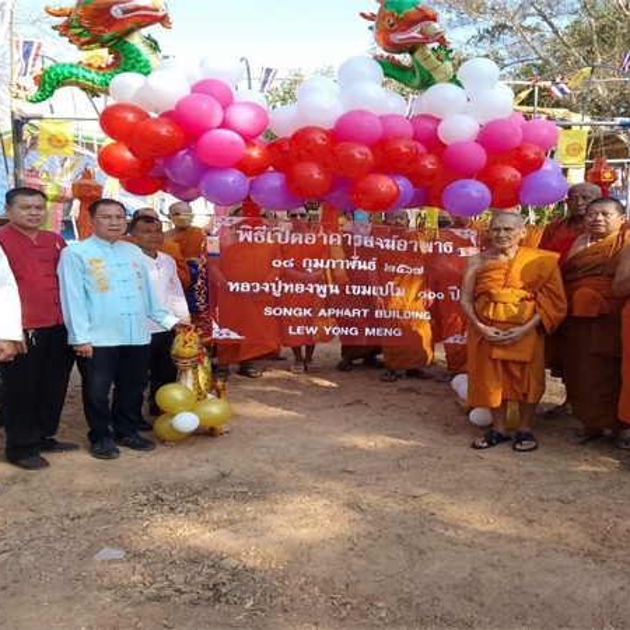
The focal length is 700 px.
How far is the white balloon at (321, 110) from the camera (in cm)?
455.1
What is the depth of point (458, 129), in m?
4.602
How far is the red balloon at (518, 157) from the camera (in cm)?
473.8
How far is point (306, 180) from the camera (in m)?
4.539
